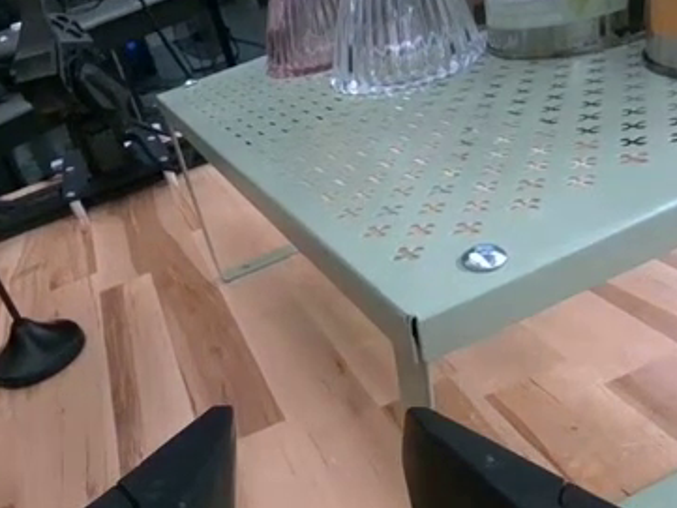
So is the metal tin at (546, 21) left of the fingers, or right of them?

Should be right.

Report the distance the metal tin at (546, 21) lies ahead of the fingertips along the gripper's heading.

The metal tin at (546, 21) is 15.7cm ahead.

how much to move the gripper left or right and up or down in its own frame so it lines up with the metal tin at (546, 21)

You'd move 9.1cm to the right and 8.4cm up.

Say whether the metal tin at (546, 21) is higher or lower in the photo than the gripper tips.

The metal tin at (546, 21) is higher in the photo.

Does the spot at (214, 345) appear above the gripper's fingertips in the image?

Yes.

